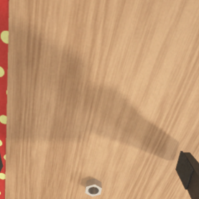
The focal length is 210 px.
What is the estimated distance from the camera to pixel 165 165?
0.128 m

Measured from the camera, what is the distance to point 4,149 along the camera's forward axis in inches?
4.78

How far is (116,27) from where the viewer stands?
0.092 m

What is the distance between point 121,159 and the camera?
4.90 inches

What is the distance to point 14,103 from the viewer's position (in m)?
0.106
